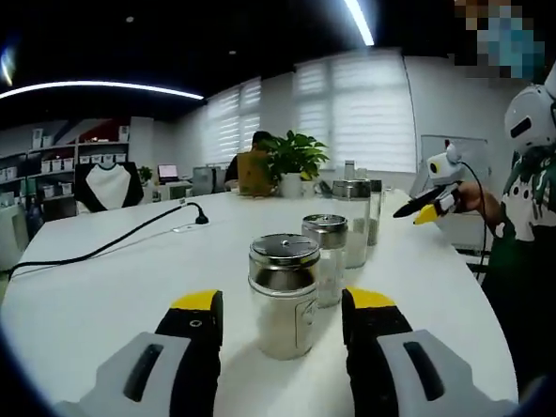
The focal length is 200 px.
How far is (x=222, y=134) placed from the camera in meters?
3.635

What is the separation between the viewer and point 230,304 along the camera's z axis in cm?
18.3

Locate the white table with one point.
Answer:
(118, 291)

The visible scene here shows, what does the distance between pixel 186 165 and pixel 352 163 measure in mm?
4285

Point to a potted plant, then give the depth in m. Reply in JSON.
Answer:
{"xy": [295, 159], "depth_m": 0.992}

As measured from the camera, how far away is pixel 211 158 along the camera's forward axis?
3875 millimetres

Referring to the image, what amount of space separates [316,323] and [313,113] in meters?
2.818

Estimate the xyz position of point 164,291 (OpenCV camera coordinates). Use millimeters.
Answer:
(-134, 98, 191)

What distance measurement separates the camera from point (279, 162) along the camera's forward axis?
3.271ft

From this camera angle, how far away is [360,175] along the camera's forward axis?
1.139 meters

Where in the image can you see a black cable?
[117,239]

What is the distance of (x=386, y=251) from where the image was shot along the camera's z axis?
30.3 centimetres

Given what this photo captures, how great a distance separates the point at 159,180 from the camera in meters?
2.692

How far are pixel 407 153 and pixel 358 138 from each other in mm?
660

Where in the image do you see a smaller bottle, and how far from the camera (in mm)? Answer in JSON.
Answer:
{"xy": [326, 254], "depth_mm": 166}

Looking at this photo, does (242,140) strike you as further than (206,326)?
Yes

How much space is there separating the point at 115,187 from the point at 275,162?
3.069 feet

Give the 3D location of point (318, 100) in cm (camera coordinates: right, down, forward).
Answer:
(56.7, -152.6, 245.0)

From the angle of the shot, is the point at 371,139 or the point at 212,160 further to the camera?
the point at 212,160

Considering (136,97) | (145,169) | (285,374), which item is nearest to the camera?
(285,374)

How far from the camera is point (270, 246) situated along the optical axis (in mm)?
113
